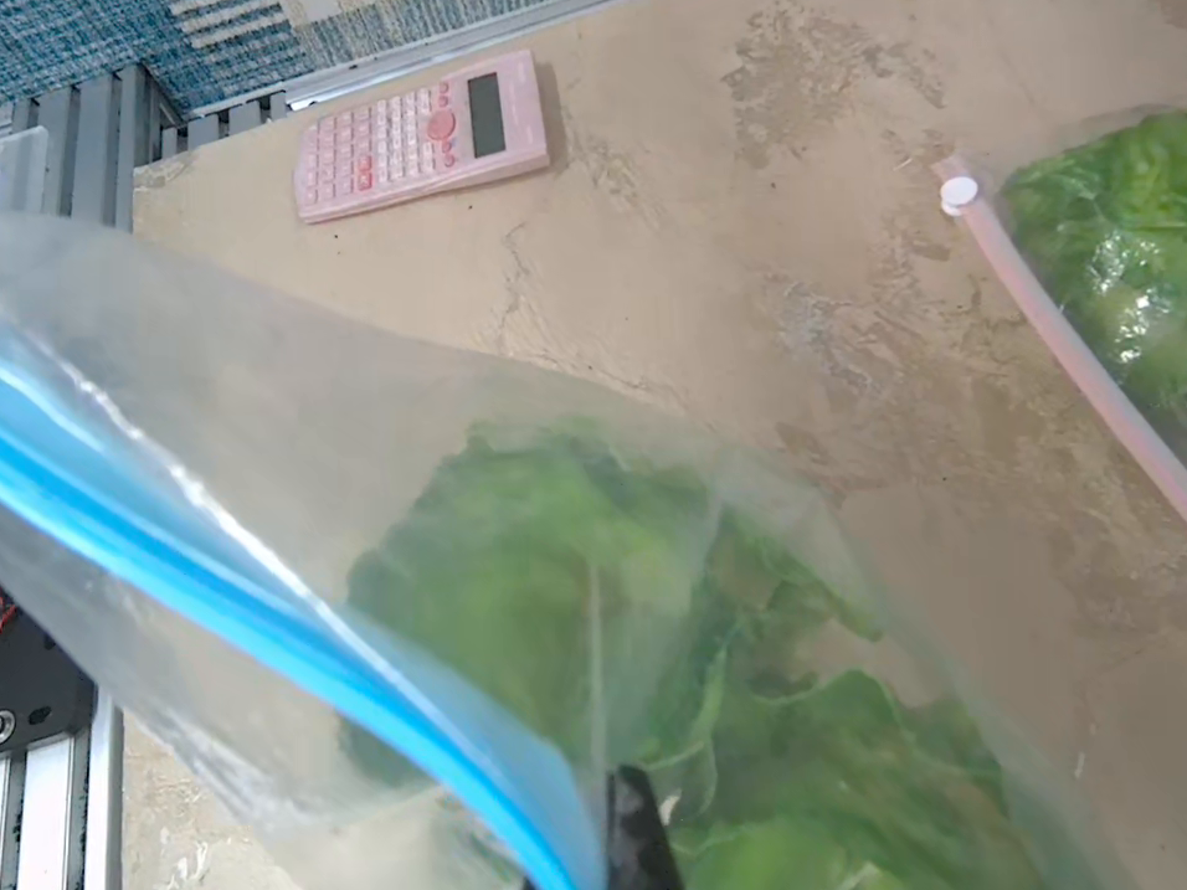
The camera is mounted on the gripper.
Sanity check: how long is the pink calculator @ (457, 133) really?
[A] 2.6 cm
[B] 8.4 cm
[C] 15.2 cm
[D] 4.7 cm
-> [C]
